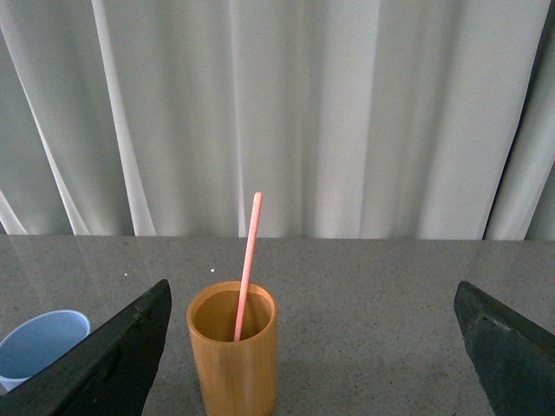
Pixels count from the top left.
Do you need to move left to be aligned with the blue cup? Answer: Yes
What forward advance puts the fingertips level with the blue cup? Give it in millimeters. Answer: 152 mm more.
